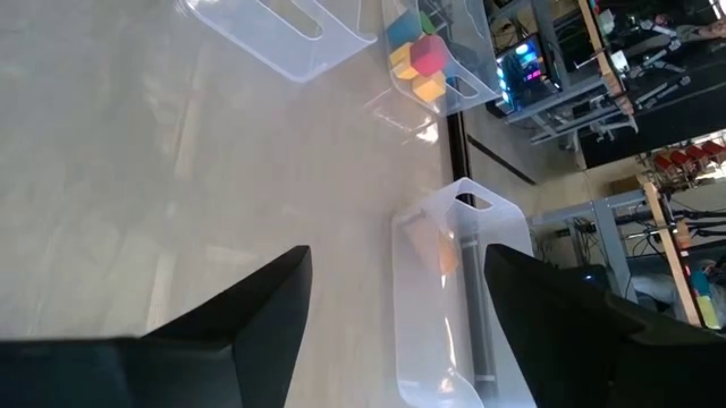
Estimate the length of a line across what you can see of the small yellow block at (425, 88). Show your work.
Real size ≈ 3.9 cm
Edge pixels: (413, 91), (445, 84)
Size in pixels = sqrt((445 - 413)^2 + (91 - 84)^2) = 33 px
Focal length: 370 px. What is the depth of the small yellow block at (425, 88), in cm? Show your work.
Distance from the camera = focal length * real size / size in pixels = 370 * 3.9 / 33 = 43.7 cm
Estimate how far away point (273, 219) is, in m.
0.275
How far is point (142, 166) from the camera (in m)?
0.220
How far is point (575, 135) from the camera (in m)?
4.147
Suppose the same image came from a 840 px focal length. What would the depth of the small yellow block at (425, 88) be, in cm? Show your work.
Distance from the camera = focal length * real size / size in pixels = 840 * 3.9 / 33 = 99.3 cm
